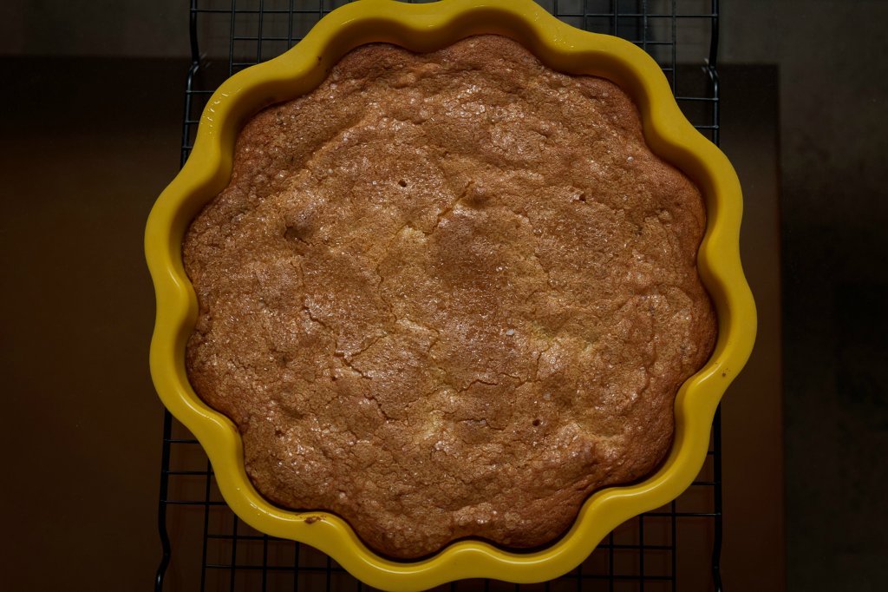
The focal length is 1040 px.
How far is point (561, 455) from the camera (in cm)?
46.2
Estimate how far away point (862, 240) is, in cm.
57.1
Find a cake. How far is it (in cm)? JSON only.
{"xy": [449, 298], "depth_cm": 47.2}
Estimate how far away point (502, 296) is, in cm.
47.1
